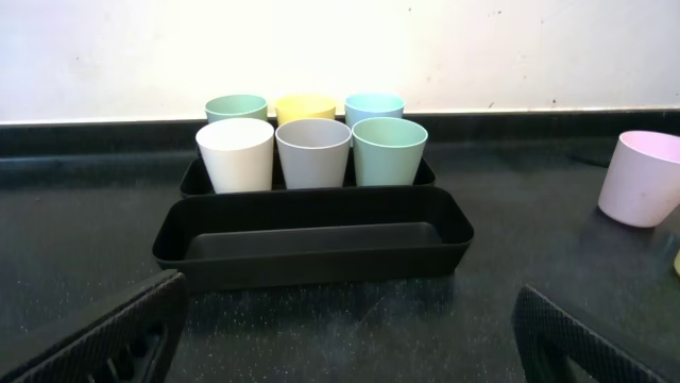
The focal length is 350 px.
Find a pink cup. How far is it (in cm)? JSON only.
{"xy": [642, 177], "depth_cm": 33.2}
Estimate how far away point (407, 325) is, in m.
0.26
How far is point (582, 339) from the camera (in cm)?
6.5
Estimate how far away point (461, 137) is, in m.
0.52
